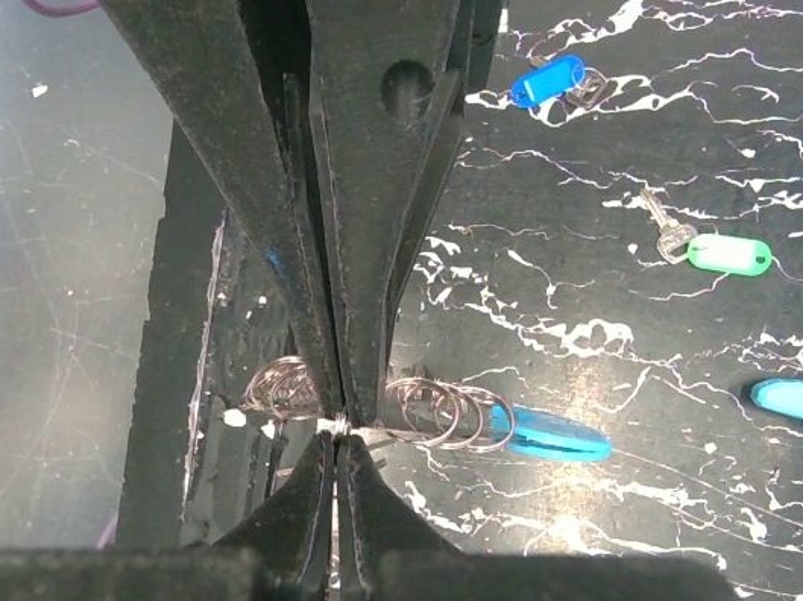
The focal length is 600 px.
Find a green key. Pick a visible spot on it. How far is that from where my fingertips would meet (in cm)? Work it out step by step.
Where the fingertips would meet: pixel (337, 449), depth ~ 14.9 cm
Green key: pixel (726, 254), depth ~ 37.0 cm
Forward = object depth - fingertip depth = 37.0 - 14.9 = 22.1 cm
Right of the fingertips ~ 24.2 cm
Down from the fingertips ~ -9.3 cm
Distance = sqrt(forward**2 + right**2 + down**2) = sqrt(22.1**2 + 24.2**2 + (-9.3)**2) = 34.1 cm
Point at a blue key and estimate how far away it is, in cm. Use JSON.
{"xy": [563, 75], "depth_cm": 39.9}
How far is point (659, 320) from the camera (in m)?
0.383
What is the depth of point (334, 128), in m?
0.090
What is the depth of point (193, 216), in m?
0.462
